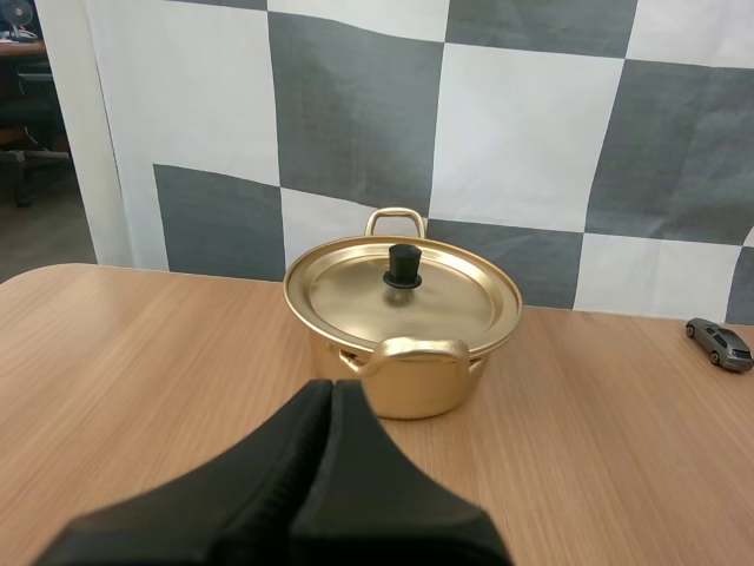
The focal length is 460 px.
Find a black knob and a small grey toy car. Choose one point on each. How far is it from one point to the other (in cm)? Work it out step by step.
Black knob: pixel (404, 276), depth ~ 32.4 cm
Small grey toy car: pixel (728, 350), depth ~ 38.7 cm
Gap in the image plane ~ 28.6 cm
Depth gap = 38.7 - 32.4 = 6.3 cm
Distance = sqrt(gap in the image plane**2 + depth gap**2) = sqrt(28.6**2 + 6.3**2) = 29.3 cm
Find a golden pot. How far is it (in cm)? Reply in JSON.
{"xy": [359, 294], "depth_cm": 32.0}
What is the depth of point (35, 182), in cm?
242.4
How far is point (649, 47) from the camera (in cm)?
39.4
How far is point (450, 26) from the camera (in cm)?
40.2
